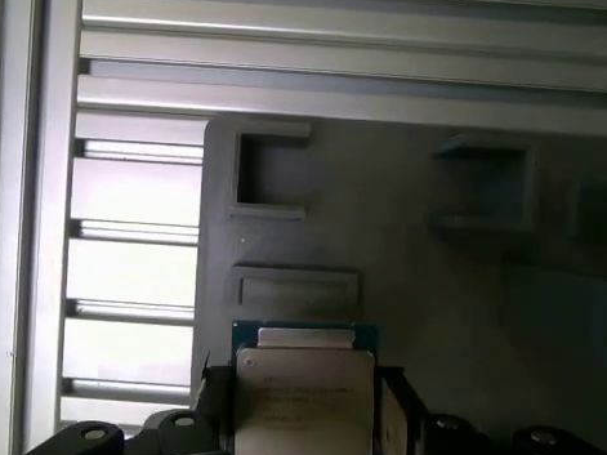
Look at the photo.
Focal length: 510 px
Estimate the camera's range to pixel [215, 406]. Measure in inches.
5in from the camera.
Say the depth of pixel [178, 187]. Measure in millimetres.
It's 245mm away.
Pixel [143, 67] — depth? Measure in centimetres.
Approximately 24cm.
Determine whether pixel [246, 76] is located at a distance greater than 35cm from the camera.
no
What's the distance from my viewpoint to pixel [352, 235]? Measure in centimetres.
Maybe 25cm.
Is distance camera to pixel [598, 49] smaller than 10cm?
no
